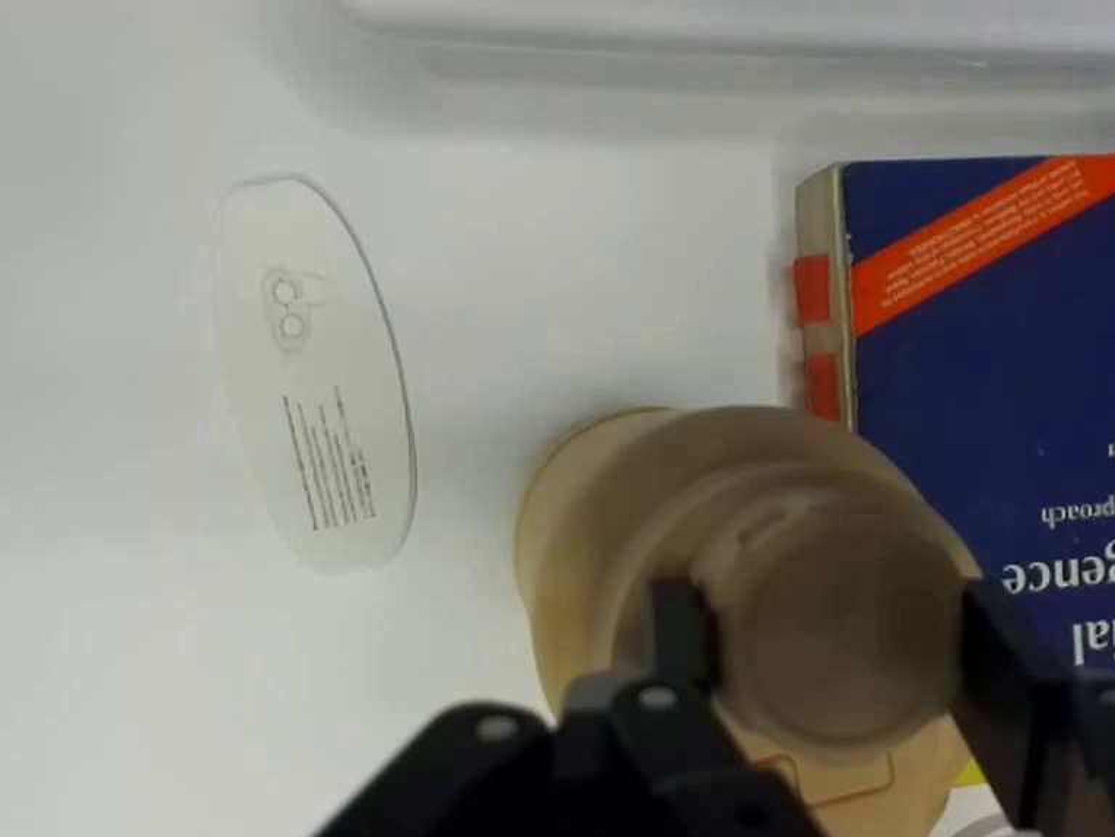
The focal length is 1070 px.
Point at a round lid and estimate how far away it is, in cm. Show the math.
Position in the image: (828, 574)
Edges: (810, 752), (843, 495)
Size in pixels = sqrt((843 - 810)^2 + (752 - 495)^2) = 259 px
True size: about 3.9 cm
Depth = focal length * true size / size in pixels = 1070 * 3.9 / 259 = 16.1 cm
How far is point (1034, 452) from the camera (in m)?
0.41
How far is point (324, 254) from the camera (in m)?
0.41
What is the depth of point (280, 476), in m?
0.41
